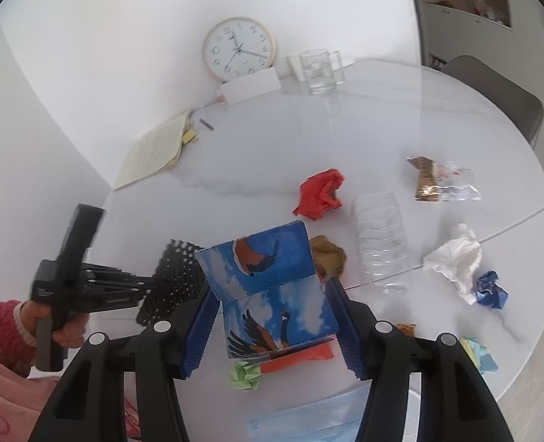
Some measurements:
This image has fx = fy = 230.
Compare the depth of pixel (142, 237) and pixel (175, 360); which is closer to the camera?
Pixel (175, 360).

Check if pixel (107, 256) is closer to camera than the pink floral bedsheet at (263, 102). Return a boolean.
Not visible.

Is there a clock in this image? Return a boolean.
True

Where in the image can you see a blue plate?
Blue plate not found.

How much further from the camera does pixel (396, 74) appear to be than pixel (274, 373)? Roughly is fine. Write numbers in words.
Thirty-three centimetres.

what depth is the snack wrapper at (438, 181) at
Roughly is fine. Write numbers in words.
Twenty-five centimetres.

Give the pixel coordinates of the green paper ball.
(245, 377)

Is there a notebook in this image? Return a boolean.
True

